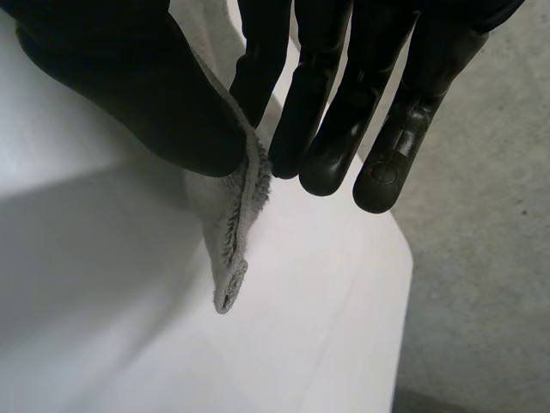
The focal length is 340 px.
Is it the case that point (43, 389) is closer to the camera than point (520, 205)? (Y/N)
Y.

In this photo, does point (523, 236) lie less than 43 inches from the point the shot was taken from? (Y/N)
Y.

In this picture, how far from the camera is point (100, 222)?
8.1 inches.

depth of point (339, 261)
16.9 inches.

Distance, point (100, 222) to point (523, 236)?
27.5 inches.

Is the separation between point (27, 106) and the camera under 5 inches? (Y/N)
N.

